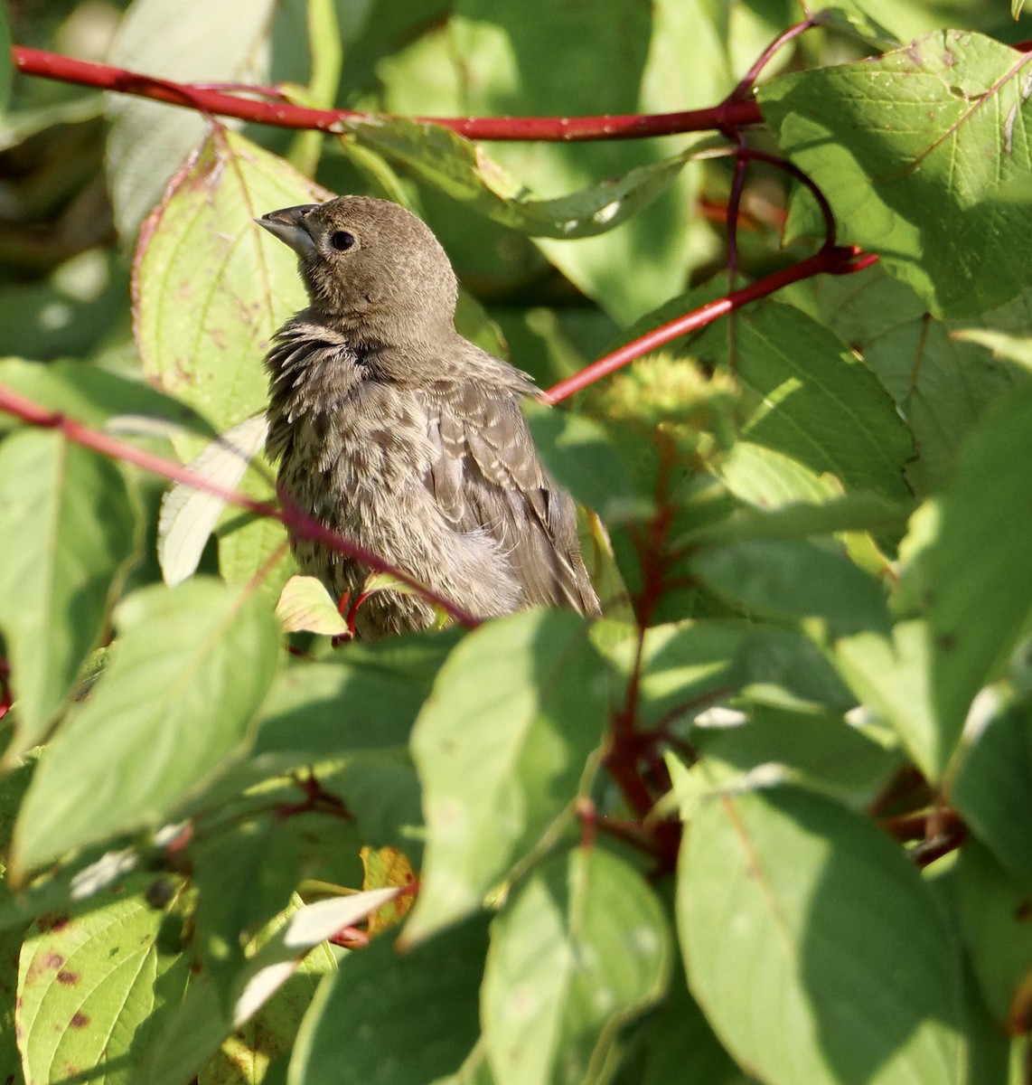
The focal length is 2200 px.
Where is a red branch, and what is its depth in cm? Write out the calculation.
Location: (340, 116)
Edge pixels: (14, 61), (762, 121)
Apparent span = sqrt((762 - 14)^2 + (121 - 61)^2) = 750 px
Real span: about 14.9 cm
Depth = focal length * real span / apparent span = 2200 * 14.9 / 750 = 43.7 cm
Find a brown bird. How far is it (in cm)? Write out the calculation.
Location: (410, 428)
Edge pixels: (305, 206), (494, 613)
Apparent span = sqrt((494 - 305)^2 + (613 - 206)^2) = 449 px
Real span: about 11.0 cm
Depth = focal length * real span / apparent span = 2200 * 11.0 / 449 = 53.9 cm
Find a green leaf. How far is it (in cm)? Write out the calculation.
Location: (502, 189)
Edge pixels: (349, 134), (642, 205)
Apparent span = sqrt((642 - 349)^2 + (205 - 134)^2) = 301 px
Real span: about 5.8 cm
Depth = focal length * real span / apparent span = 2200 * 5.8 / 301 = 42.4 cm
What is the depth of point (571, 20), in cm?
49.3
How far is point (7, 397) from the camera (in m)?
0.280
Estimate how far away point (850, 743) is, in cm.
28.3
